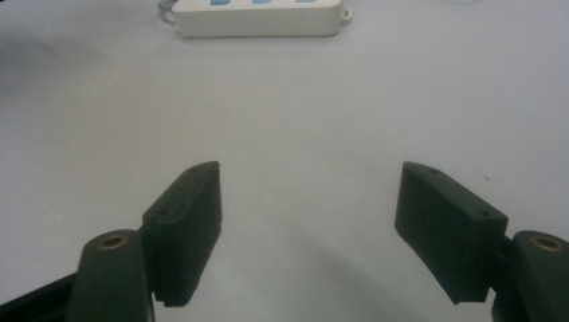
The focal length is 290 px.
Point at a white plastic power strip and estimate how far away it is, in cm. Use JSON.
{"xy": [208, 18], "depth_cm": 28.0}
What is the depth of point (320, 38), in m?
0.272
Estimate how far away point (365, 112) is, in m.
0.209
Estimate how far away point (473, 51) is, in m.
0.240
